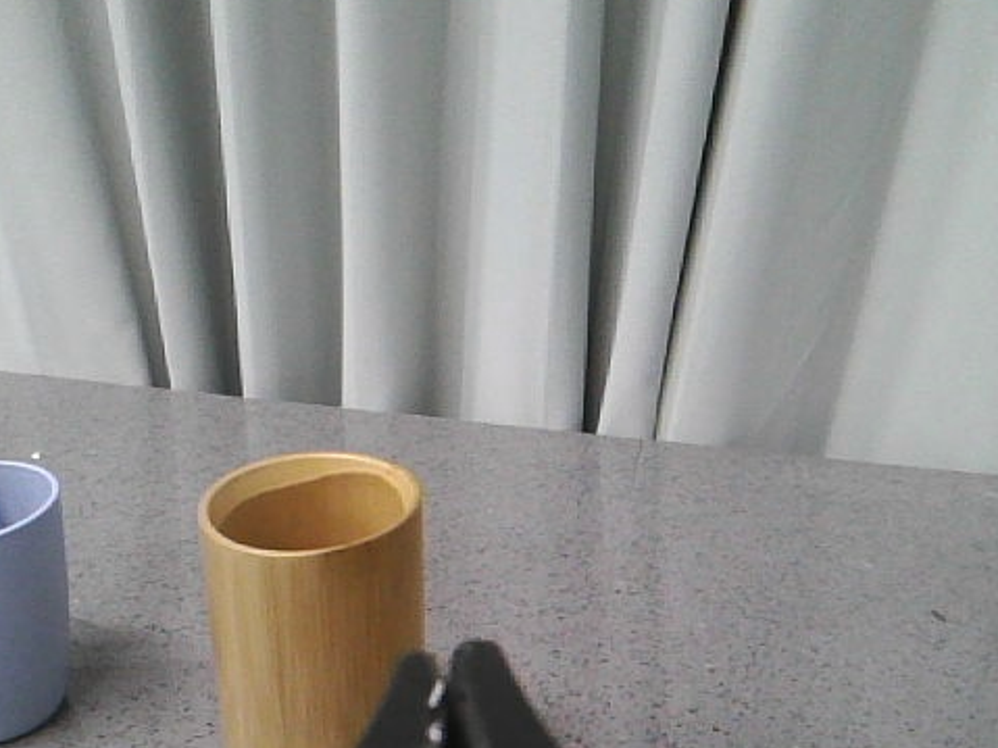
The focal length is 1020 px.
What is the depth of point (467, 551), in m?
0.594
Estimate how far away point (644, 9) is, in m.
0.646
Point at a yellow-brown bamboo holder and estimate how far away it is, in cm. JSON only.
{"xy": [307, 578], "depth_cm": 33.8}
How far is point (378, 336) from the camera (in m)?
0.770
